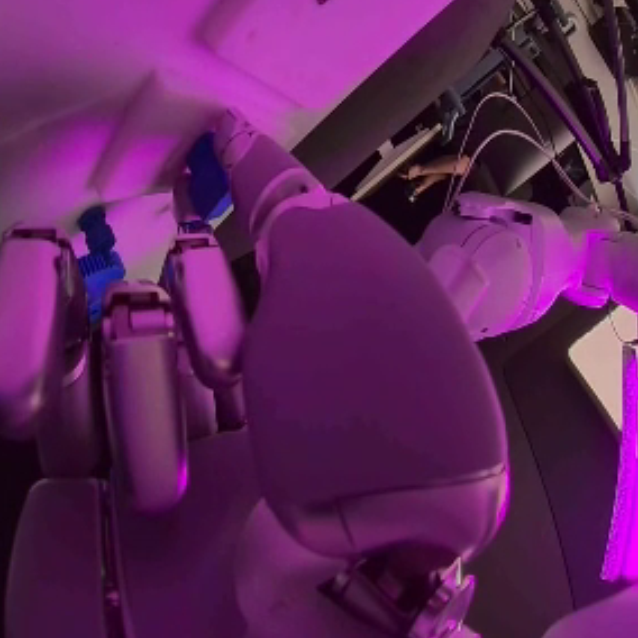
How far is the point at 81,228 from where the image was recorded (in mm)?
109

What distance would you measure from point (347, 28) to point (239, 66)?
0.057m

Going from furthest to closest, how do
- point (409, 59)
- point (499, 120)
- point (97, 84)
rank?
point (499, 120), point (409, 59), point (97, 84)

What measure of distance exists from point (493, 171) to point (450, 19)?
4.422ft

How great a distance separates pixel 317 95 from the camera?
0.150 metres

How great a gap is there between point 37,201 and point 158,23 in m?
0.071

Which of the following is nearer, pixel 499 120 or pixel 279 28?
pixel 279 28

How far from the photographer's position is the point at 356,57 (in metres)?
0.141

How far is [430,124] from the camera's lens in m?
1.328

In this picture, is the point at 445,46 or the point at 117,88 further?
the point at 445,46

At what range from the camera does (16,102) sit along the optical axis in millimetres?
42

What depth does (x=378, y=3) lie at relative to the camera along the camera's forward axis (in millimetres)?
106

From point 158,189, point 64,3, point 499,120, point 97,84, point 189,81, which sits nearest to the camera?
point 64,3

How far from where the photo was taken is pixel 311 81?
0.132 meters

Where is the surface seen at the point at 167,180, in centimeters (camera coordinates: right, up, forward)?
(-7.1, 5.1, 12.3)

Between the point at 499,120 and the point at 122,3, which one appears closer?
the point at 122,3

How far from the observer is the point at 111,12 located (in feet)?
0.144

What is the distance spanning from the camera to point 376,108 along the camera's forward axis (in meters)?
0.306

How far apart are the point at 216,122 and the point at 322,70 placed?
59 mm

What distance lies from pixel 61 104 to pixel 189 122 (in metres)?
0.055

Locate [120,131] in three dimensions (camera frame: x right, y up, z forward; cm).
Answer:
(-6.9, 5.1, 8.1)

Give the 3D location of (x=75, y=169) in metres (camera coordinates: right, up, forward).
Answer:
(-0.086, 0.040, 0.079)
